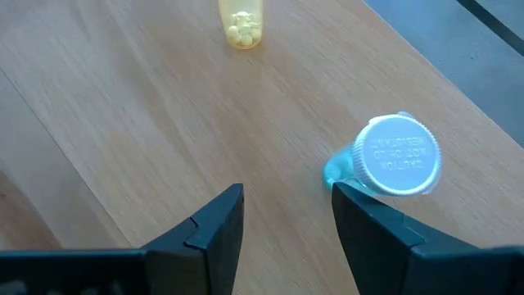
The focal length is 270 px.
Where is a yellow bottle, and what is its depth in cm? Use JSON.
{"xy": [241, 11], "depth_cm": 15.1}
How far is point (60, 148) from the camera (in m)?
0.14
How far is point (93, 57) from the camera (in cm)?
15.7
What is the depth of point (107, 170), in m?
0.14
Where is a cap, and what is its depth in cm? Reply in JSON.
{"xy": [397, 160], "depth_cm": 8.4}
